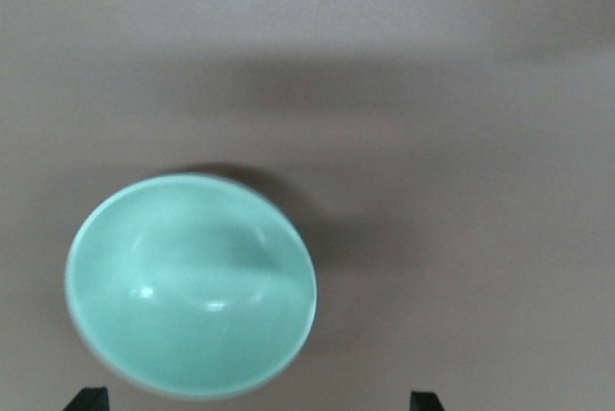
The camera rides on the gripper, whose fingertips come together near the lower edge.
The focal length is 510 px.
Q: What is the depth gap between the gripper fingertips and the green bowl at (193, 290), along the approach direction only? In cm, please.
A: 16.2
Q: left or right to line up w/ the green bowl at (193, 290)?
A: left
